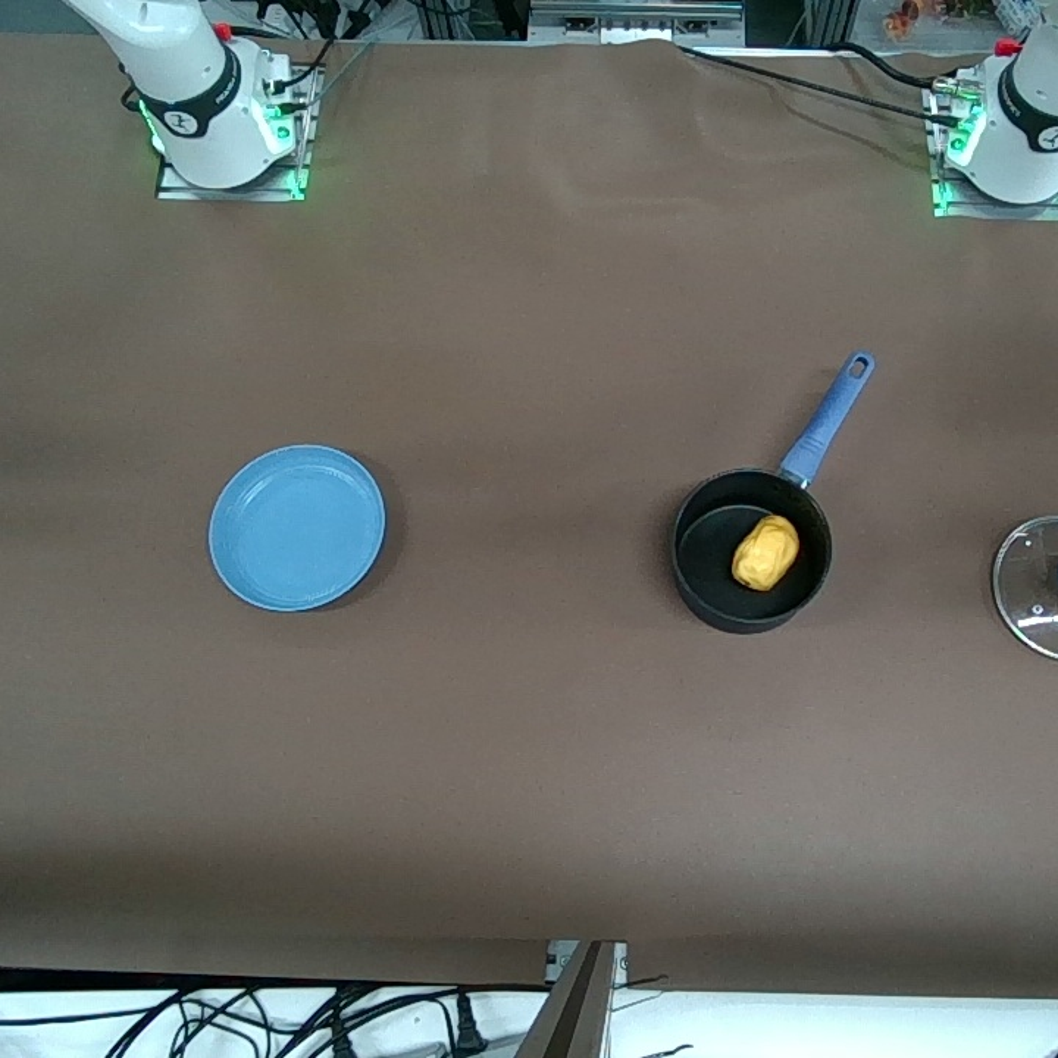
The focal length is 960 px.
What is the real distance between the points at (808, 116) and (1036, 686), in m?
0.80
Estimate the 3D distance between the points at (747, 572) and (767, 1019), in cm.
45.0
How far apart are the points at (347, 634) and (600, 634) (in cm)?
28.2
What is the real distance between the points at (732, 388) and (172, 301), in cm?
71.0
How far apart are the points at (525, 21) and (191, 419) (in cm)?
157.0
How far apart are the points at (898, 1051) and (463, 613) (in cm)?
62.9
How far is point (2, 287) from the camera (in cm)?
121.2
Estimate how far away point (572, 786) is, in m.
1.02
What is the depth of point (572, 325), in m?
1.20
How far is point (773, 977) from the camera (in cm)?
95.7
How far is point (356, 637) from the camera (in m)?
1.07
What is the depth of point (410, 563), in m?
1.10
